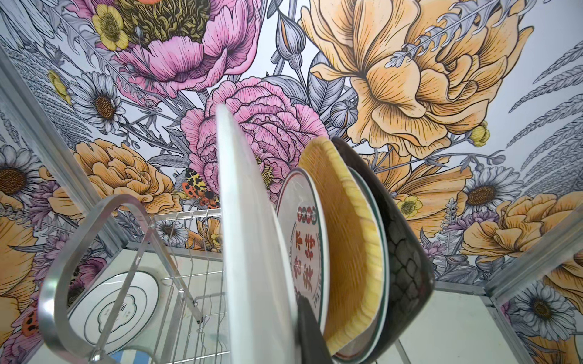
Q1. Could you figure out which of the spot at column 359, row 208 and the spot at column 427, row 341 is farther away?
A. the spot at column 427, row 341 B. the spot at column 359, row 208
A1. A. the spot at column 427, row 341

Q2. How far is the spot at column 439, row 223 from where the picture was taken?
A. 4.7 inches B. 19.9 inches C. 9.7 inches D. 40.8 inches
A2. B. 19.9 inches

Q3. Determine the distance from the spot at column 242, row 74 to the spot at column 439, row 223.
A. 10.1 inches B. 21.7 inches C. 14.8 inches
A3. B. 21.7 inches

